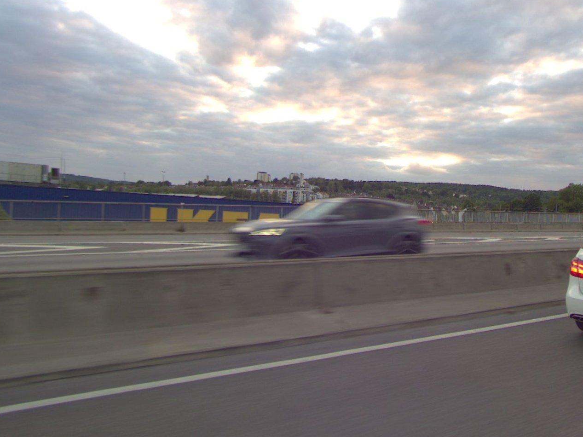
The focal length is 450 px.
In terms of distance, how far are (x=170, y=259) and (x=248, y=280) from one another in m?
7.01

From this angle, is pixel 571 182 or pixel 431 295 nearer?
pixel 571 182

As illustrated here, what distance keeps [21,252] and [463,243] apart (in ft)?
40.3

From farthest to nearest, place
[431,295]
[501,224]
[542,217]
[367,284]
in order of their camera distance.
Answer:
[542,217] → [501,224] → [431,295] → [367,284]

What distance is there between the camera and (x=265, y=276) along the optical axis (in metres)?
5.74

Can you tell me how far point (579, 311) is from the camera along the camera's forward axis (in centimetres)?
408

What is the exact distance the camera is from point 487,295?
23.6ft

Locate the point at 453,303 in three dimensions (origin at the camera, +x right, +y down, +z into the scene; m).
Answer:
(2.45, 1.23, 6.63)

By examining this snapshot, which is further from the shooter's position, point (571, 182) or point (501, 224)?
point (501, 224)

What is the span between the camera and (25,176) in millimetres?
61005

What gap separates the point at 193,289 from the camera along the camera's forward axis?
212 inches

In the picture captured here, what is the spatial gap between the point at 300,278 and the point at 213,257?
6834 mm

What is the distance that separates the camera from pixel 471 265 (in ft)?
24.0

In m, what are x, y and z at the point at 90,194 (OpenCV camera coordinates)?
(-21.82, -2.54, 52.60)

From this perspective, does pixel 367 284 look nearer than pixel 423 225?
Yes

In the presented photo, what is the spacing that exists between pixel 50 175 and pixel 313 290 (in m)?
64.7

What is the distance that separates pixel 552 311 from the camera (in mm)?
4299

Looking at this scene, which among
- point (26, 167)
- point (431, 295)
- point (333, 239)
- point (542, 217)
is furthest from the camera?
point (26, 167)

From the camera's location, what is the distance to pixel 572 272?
416 centimetres

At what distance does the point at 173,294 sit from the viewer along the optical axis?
5273 mm

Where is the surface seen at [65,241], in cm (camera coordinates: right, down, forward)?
(-860, 84, 1853)

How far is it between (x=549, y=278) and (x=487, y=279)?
114 inches

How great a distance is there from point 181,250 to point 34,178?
5542 centimetres
